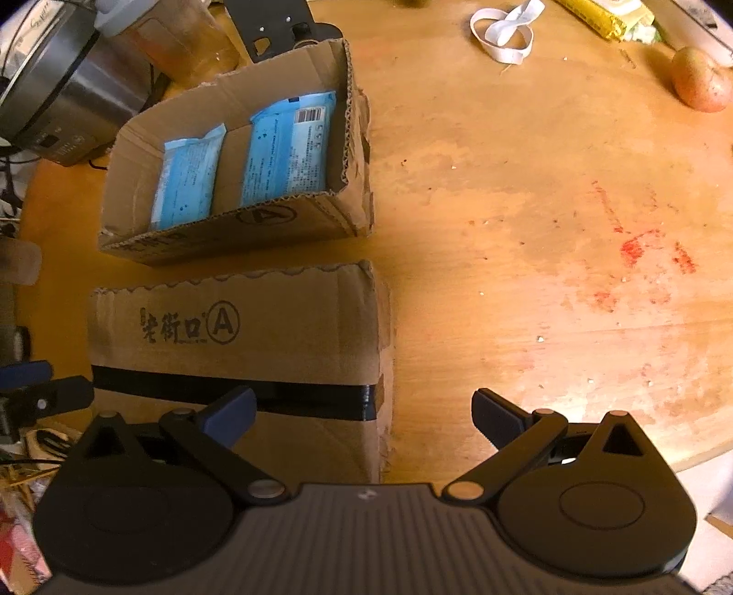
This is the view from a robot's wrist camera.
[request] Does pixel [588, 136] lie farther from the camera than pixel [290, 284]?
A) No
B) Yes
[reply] B
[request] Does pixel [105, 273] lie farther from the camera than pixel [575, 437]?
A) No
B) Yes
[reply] B
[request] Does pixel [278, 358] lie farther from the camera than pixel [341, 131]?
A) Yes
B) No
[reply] B
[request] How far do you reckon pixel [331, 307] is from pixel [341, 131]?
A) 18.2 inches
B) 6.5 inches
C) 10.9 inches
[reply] B
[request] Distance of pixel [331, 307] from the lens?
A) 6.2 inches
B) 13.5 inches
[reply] A
